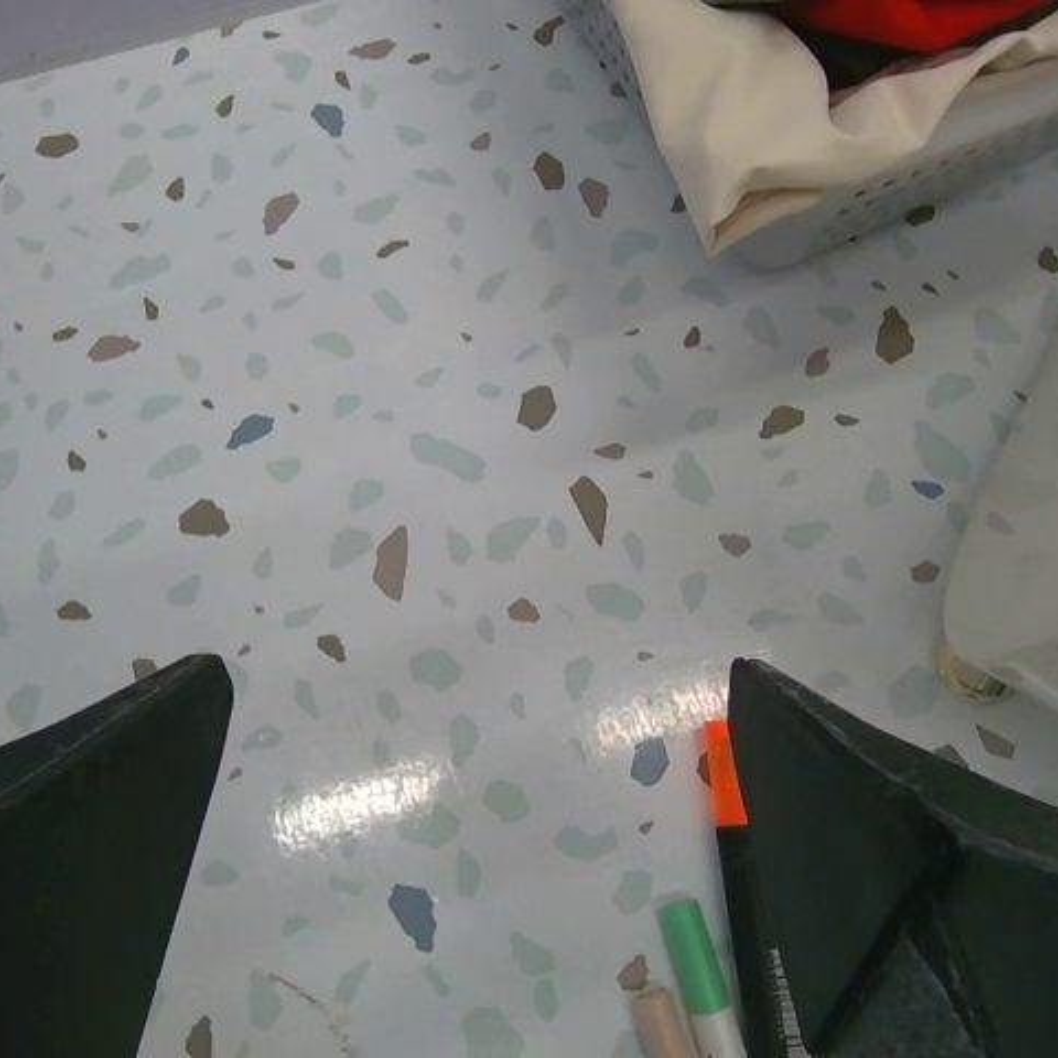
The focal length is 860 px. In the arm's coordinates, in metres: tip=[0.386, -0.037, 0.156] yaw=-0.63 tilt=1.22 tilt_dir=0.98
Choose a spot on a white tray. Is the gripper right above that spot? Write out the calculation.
White tray: at (1017, 120)
Going straight down, the gripper lands at: (528, 769)
Offset right in the image ~ 0.142 m
Offset up in the image ~ 0.162 m
Image right, in the arm's axes = (cos(yaw), sin(yaw)) = (cos(-0.63), sin(-0.63)) = (0.808, -0.589)
Image up, in the arm's axes = (-sin(yaw), cos(yaw)) = (0.589, 0.808)
Move = offset right * image right + offset up * image up = 0.142 * (0.808, -0.589) + 0.162 * (0.589, 0.808) = (0.210, 0.047) m
New position = tip + move = (0.386, -0.037) + (0.210, 0.047) = (0.596, 0.010) m
Distance to move = sqrt(0.210**2 + 0.047**2) = 0.215 m
Lined up (within 0.02 m)? 0.215 >= 0.02, so no
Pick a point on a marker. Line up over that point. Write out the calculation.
Marker: at (682, 920)
Going straight down, the gripper lands at: (528, 769)
Offset right in the image ~ 0.047 m
Offset up in the image ~ -0.045 m
Image right, in the arm's axes = (cos(yaw), sin(yaw)) = (cos(-0.63), sin(-0.63)) = (0.808, -0.589)
Image up, in the arm's axes = (-sin(yaw), cos(yaw)) = (0.589, 0.808)
Move = offset right * image right + offset up * image up = 0.047 * (0.808, -0.589) + (-0.045) * (0.589, 0.808) = (0.011, -0.064) m
New position = tip + move = (0.386, -0.037) + (0.011, -0.064) = (0.397, -0.101) m
Distance to move = sqrt(0.011**2 + (-0.064)**2) = 0.065 m
Lined up before the move (within 0.02 m)? 0.065 >= 0.02, so no
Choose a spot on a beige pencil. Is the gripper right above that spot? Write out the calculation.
Beige pencil: at (664, 1015)
Going straight down, the gripper lands at: (528, 769)
Offset right in the image ~ 0.040 m
Offset up in the image ~ -0.071 m
Image right, in the arm's axes = (cos(yaw), sin(yaw)) = (cos(-0.63), sin(-0.63)) = (0.808, -0.589)
Image up, in the arm's axes = (-sin(yaw), cos(yaw)) = (0.589, 0.808)
Move = offset right * image right + offset up * image up = 0.040 * (0.808, -0.589) + (-0.071) * (0.589, 0.808) = (-0.009, -0.081) m
New position = tip + move = (0.386, -0.037) + (-0.009, -0.081) = (0.377, -0.118) m
Distance to move = sqrt((-0.009)**2 + (-0.081)**2) = 0.081 m
Lined up (within 0.02 m)? 0.081 >= 0.02, so no
